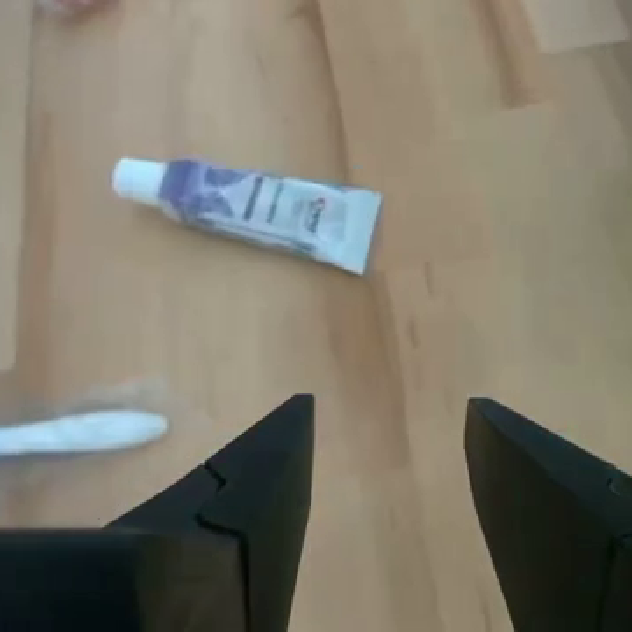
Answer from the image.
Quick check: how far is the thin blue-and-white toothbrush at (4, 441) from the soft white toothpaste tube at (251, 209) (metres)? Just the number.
0.117
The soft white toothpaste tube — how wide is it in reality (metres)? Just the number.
0.027
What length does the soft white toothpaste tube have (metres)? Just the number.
0.101
